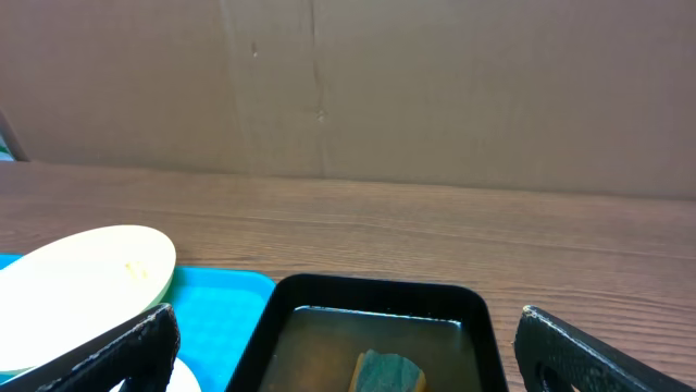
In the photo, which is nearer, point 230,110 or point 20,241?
point 20,241

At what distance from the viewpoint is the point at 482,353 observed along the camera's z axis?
282mm

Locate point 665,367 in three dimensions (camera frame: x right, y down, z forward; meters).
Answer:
(0.256, 0.138, 0.280)

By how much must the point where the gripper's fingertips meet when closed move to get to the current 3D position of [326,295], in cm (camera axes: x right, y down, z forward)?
(-1.7, 6.3, 24.9)

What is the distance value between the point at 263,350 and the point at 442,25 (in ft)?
1.526

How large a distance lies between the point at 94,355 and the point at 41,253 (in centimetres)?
42.7

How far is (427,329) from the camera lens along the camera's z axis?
12.73 inches

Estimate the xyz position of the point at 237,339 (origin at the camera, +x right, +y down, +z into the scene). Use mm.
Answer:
(-97, 131, 319)

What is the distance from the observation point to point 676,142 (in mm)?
499

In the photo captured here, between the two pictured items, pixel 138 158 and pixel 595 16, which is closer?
pixel 595 16

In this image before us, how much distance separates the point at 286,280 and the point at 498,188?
0.409 metres

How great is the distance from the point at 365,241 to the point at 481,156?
0.833 feet

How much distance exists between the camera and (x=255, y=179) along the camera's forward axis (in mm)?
651

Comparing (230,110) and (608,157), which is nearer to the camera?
(608,157)

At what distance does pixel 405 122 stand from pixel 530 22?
215 millimetres

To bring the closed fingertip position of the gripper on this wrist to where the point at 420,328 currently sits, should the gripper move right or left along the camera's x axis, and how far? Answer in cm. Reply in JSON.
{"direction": "right", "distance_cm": 7.0}

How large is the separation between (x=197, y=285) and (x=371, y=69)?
1.273 feet

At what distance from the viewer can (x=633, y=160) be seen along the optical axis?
20.56 inches

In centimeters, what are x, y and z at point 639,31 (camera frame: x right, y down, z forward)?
(37.9, -21.0, 44.9)

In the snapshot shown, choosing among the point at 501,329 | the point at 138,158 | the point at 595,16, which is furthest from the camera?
the point at 138,158

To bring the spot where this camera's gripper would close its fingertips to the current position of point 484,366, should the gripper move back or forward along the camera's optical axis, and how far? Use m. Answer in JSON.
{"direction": "forward", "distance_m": 0.177}

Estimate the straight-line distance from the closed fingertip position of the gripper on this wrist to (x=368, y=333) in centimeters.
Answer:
24.4

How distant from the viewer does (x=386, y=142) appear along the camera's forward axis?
0.590m

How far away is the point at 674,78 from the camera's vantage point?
464mm

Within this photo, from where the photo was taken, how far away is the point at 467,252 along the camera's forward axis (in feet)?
1.402

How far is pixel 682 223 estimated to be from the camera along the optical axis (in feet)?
1.537

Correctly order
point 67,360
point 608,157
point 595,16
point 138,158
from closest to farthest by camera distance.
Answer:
point 67,360, point 595,16, point 608,157, point 138,158
